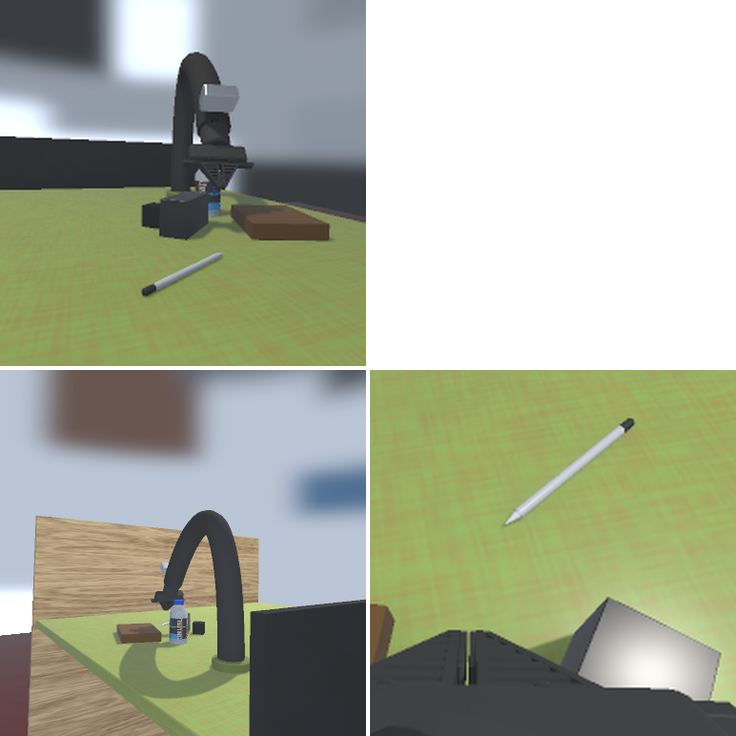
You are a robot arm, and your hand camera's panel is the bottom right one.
i need the depth for the point at (463, 606)
No need to be exact. Answer: 21cm
i need the depth for the pen located at (569, 471)
No need to be exact. Answer: 26cm
i need the depth for the point at (660, 549)
No need to be exact. Answer: 26cm
i need the depth for the point at (473, 606)
No need to be exact. Answer: 21cm
i need the depth for the point at (530, 458)
No need to be exact. Answer: 27cm
